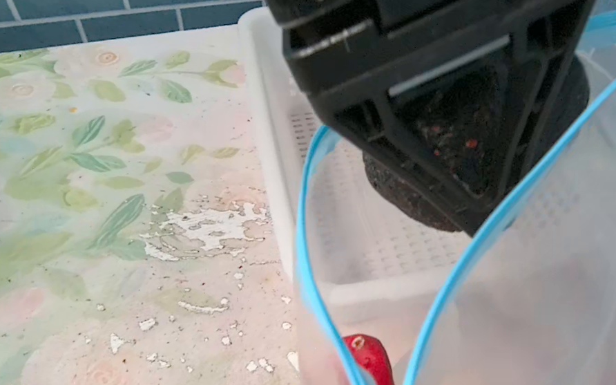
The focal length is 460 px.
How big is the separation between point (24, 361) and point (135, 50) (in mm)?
387

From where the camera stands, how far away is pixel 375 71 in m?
0.09

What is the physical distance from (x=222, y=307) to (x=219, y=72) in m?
0.32

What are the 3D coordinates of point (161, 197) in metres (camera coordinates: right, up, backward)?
(-0.135, -0.006, -0.484)

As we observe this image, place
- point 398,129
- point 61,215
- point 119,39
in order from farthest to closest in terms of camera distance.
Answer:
point 119,39
point 61,215
point 398,129

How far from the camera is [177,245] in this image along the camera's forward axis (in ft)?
1.46

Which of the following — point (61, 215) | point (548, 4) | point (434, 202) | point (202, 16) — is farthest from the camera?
point (202, 16)

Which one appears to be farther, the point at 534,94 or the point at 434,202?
the point at 434,202

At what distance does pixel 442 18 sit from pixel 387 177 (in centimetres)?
5.9

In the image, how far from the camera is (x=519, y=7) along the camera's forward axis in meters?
0.09

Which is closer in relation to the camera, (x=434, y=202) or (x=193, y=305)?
(x=434, y=202)

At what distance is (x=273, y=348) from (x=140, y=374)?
0.10 metres

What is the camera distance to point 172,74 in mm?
612

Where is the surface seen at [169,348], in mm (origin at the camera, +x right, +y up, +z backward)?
(-102, -113, -383)

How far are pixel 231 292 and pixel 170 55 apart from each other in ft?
1.14

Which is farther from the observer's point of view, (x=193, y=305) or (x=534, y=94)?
(x=193, y=305)

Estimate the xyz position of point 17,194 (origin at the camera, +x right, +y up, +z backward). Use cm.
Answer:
(-25.9, -0.3, -48.6)

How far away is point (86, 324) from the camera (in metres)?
0.40

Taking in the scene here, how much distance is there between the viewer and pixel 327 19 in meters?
0.10

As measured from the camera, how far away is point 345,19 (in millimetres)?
94

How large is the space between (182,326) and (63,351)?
83 mm

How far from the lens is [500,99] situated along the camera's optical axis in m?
0.12

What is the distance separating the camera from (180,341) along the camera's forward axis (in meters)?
0.39
